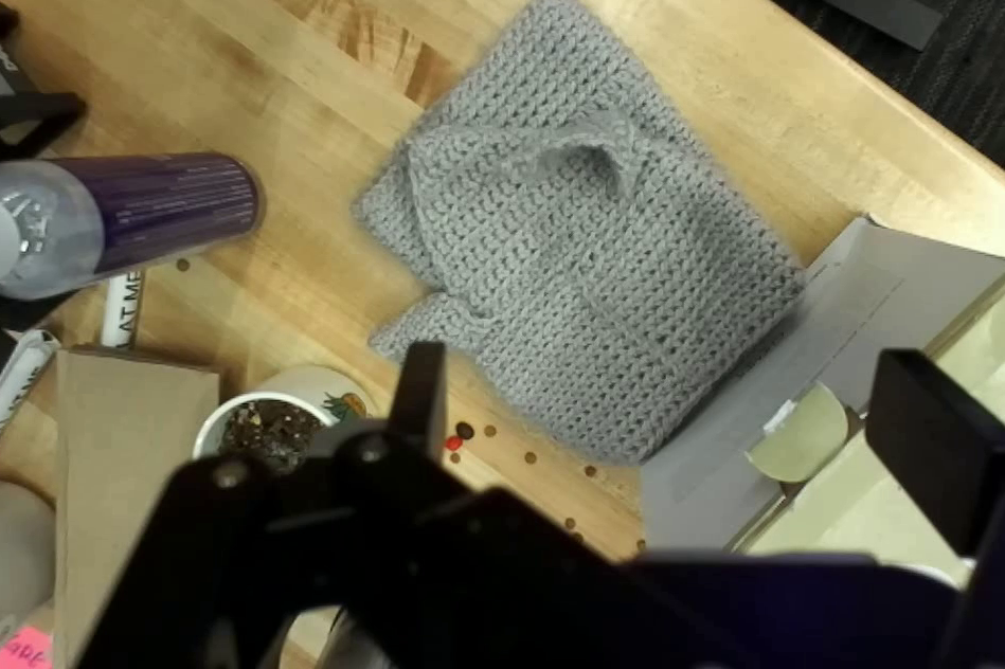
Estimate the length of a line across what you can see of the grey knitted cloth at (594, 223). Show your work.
True size ≈ 14.7 cm
Edge pixels: (469, 354), (687, 127)
Apparent size = √((687 − 469)² + (354 − 127)²) = 315 px
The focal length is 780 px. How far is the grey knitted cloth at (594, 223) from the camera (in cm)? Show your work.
Depth = focal length × true size ÷ apparent size = 780 × 14.7 ÷ 315 = 36.4 cm
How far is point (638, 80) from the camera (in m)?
0.347
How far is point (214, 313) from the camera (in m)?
0.418
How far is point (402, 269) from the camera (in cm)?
39.9
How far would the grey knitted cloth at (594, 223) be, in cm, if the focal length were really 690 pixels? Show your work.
Depth = focal length × true size ÷ apparent size = 690 × 14.7 ÷ 315 = 32.2 cm
